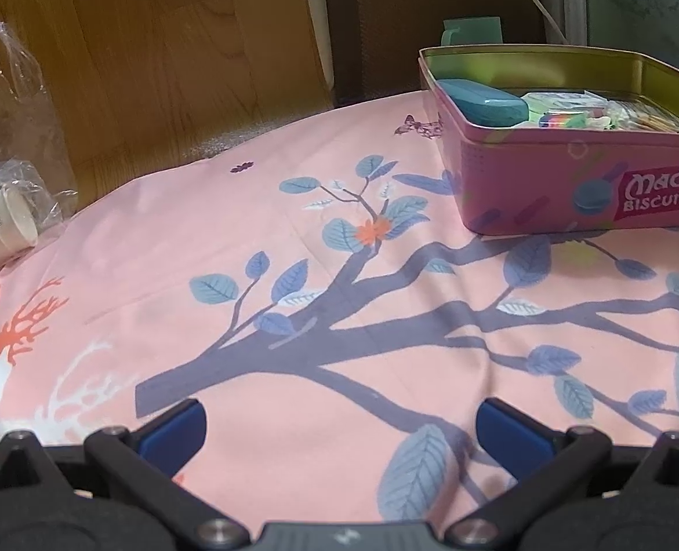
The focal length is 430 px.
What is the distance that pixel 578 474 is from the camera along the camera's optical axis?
69mm

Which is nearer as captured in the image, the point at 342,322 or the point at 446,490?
the point at 446,490

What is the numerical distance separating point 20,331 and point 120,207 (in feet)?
0.625

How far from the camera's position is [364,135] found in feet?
1.418

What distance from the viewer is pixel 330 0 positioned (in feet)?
1.566

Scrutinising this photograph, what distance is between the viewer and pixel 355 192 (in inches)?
13.09

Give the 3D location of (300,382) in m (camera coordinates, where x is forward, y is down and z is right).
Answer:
(0.198, 0.050, -0.018)

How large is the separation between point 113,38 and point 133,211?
0.729ft

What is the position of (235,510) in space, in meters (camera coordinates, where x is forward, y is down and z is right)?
(0.152, 0.094, -0.043)

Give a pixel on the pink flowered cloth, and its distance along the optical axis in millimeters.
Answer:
(337, 321), 225 millimeters

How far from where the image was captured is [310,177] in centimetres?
37.5

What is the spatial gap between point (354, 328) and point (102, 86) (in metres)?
0.450

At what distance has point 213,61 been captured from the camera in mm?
474

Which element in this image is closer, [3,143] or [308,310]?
[308,310]

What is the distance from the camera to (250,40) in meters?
0.475

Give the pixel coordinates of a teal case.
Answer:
[482,101]

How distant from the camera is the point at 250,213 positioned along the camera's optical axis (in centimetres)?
34.4

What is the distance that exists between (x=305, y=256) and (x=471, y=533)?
0.230 meters

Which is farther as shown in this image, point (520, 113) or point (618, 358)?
point (520, 113)
